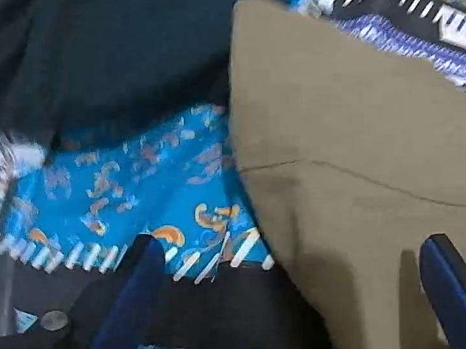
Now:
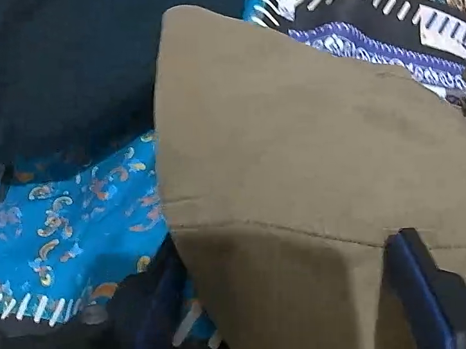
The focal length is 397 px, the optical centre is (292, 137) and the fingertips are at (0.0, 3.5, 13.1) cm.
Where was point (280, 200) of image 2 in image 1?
[330, 165]
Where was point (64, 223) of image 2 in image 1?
[113, 185]
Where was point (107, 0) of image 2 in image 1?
out of view
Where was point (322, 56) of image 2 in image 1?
[363, 45]
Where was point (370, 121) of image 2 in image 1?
[402, 103]
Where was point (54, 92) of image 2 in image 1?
[113, 66]
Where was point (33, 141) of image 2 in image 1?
[84, 112]
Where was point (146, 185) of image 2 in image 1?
[199, 148]
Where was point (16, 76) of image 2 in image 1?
[75, 50]
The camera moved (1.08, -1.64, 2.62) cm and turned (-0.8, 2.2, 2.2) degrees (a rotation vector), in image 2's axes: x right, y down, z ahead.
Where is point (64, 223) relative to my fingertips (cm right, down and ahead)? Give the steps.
Same point in image 1: (113, 185)
Lens distortion: too large to triangulate
Depth by eye ≈ 17.9 cm
Right of the camera ≈ -11.9 cm
Down from the camera ≈ 4.5 cm
From the fingertips = (right, down, depth) − fingertips = (-11.9, 4.5, 17.9) − (0.0, 3.5, 13.1) = (-11.9, 1.0, 4.8) cm
Would closing now pinch that exact spot? no
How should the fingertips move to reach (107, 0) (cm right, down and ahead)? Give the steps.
Same point in image 1: out of view, so can't triangulate
Depth by eye ≈ 19.9 cm
Right of the camera ≈ -10.6 cm
Down from the camera ≈ -7.8 cm
From the fingertips = (right, down, depth) − fingertips = (-10.6, -7.8, 19.9) − (0.0, 3.5, 13.1) = (-10.6, -11.3, 6.8) cm
Would closing now pinch that exact spot? no
